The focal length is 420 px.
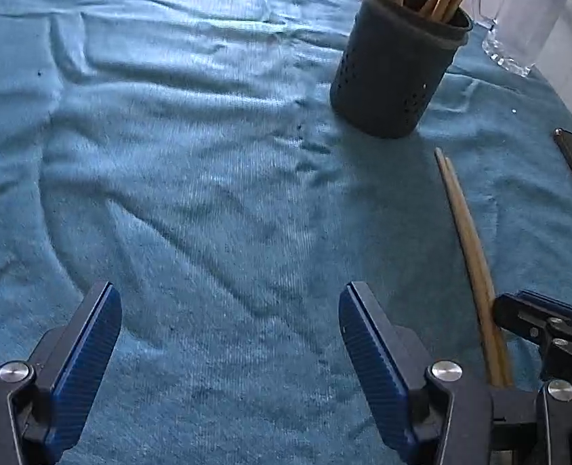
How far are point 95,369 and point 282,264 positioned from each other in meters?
0.134

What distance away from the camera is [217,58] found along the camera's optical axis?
309 millimetres

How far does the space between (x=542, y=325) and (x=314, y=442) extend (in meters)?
0.127

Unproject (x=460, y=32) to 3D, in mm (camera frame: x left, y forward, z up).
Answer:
(-117, 230, 123)

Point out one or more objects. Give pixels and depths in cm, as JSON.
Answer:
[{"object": "holder", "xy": [393, 67], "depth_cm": 25.3}]

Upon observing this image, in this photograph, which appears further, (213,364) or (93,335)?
(213,364)

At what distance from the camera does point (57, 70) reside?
25.6 centimetres

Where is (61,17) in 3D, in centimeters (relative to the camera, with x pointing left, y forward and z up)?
(19.9, 29.7, 19.1)

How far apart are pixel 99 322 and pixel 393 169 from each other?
9.17 inches

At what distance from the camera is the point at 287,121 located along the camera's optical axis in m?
0.282

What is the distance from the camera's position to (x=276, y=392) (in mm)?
177

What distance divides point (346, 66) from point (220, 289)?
182 mm

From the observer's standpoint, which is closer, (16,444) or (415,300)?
(16,444)

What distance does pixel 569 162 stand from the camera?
1.211 feet

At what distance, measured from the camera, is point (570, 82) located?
1.875 ft

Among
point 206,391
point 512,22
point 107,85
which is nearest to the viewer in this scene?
point 206,391

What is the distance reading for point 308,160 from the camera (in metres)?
0.265

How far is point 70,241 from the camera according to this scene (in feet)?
0.618
